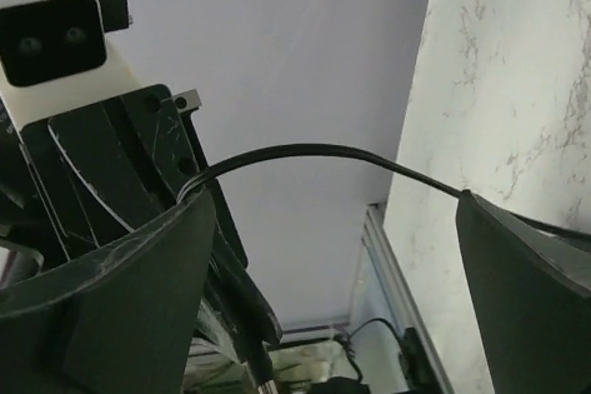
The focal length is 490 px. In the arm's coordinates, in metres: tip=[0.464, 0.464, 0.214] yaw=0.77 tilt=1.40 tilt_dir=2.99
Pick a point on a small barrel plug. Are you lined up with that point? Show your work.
Small barrel plug: at (264, 382)
Going straight down, the gripper lands: right of the image
Offset right in the image ≈ -0.024 m
Offset up in the image ≈ -0.062 m
Image right, in the arm's axes = (cos(yaw), sin(yaw)) = (cos(0.77), sin(0.77)) = (0.718, 0.696)
Image up, in the arm's axes = (-sin(yaw), cos(yaw)) = (-0.696, 0.718)
Move = offset right × image right + offset up × image up = -0.024 × (0.718, 0.696) + (-0.062) × (-0.696, 0.718) = (0.026, -0.061) m
New position = tip + move = (0.464, 0.464) + (0.026, -0.061) = (0.490, 0.403) m
Distance to move = √(0.026² + (-0.061)²) = 0.066 m
Lined up (within 0.02 m)? 0.066 ≥ 0.02, so no
